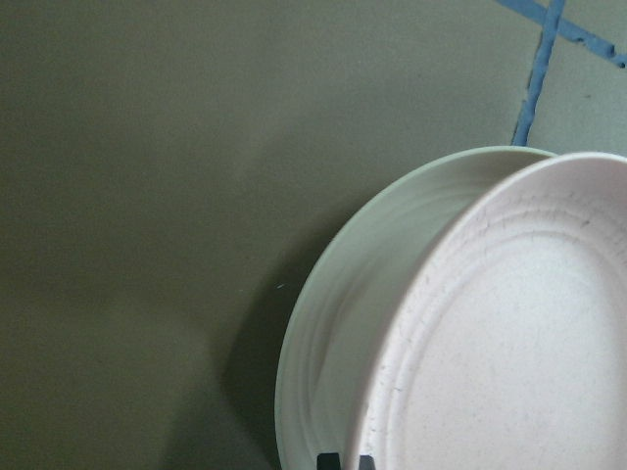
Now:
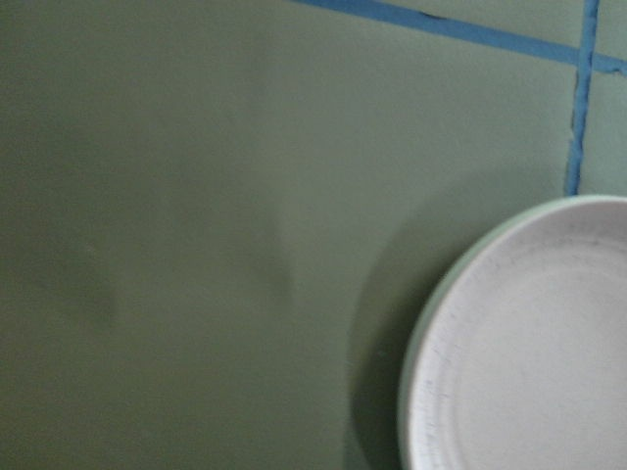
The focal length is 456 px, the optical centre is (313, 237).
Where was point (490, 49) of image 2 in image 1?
out of view
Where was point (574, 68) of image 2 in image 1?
[540, 27]
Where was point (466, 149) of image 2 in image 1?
[418, 84]
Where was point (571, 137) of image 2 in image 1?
[525, 98]
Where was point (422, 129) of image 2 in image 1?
[375, 52]
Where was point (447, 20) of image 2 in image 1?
out of view
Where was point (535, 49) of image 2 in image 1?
out of view
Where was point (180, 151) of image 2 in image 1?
out of view
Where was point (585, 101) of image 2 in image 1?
[545, 64]
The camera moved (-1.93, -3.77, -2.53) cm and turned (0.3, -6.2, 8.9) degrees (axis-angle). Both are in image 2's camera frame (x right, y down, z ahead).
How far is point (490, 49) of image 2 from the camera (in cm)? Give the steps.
In image 1: out of view, so can't triangulate
Estimated depth: about 25.5 cm
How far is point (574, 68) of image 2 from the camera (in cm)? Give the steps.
In image 1: (540, 27)
Lens distortion: small
Without the rotation = (540, 27) rotated by (-0.3, 6.2, -8.9) degrees = (566, -21)
Disparity in y = -21 - 68 = -89 px
Pixels from centre = -21 - 237 = -258 px
Depth = (focal length * move down - pixels from centre * move ahead) / disparity = (456 * (-3.77) - (-258) * (-2.53)) / (-89) = (-1719.12 - 652.74) / (-89) = -2371.86 / (-89) = 26.7 cm
